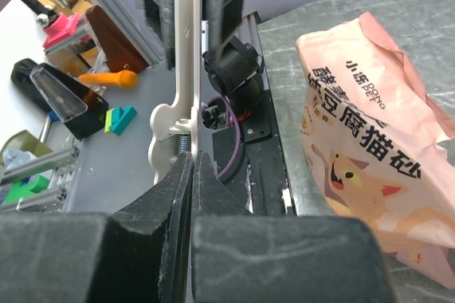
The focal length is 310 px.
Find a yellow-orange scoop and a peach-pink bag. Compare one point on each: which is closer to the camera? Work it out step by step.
Yellow-orange scoop: pixel (124, 78), depth ≈ 83.4 cm
Peach-pink bag: pixel (372, 128), depth ≈ 28.8 cm
Comparison: 28.8 < 83.4
Closer: peach-pink bag
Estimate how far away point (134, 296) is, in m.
0.046
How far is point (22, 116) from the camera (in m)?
2.512
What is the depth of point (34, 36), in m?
2.957
